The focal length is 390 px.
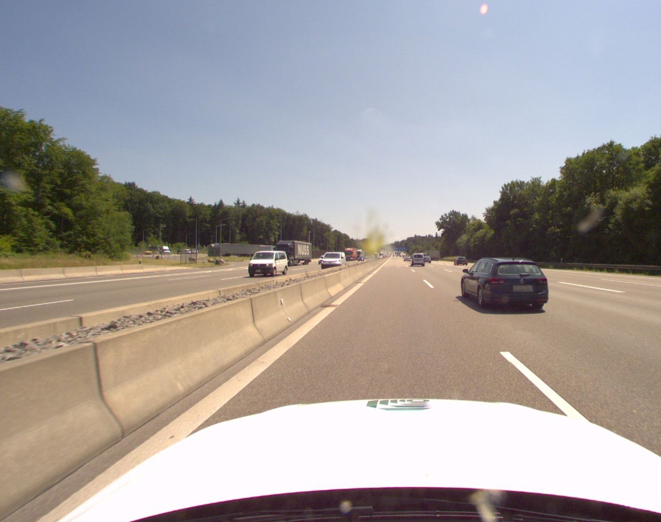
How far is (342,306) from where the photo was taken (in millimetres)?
11973

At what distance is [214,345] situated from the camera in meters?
5.63

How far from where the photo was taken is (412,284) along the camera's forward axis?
20120 mm

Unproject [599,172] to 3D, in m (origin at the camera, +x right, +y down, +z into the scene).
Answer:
(33.31, -10.76, 42.62)

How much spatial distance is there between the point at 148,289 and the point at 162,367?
56.9 feet

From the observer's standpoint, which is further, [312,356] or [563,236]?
[563,236]

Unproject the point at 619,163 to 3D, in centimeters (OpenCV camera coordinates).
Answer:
(3606, -1198, 4269)

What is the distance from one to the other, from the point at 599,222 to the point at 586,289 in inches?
1289

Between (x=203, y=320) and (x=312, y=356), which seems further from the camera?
(x=312, y=356)

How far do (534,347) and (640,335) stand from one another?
244 centimetres

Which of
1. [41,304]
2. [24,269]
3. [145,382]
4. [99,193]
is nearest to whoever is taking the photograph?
[145,382]

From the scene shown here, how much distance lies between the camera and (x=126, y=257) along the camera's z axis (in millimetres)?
76682

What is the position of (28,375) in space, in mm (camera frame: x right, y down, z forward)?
(-2021, 776, 3053)

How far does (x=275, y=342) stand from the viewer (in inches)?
282

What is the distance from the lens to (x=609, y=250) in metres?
39.4

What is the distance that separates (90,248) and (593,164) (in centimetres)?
7416

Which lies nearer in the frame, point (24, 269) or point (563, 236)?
point (24, 269)

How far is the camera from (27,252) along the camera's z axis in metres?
63.3

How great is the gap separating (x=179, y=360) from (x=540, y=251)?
6784 cm

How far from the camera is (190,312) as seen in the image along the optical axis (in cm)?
613

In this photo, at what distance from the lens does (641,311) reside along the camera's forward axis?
914 cm

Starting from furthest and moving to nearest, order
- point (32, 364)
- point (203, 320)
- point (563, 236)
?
point (563, 236) → point (203, 320) → point (32, 364)

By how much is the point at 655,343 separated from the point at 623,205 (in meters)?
36.2
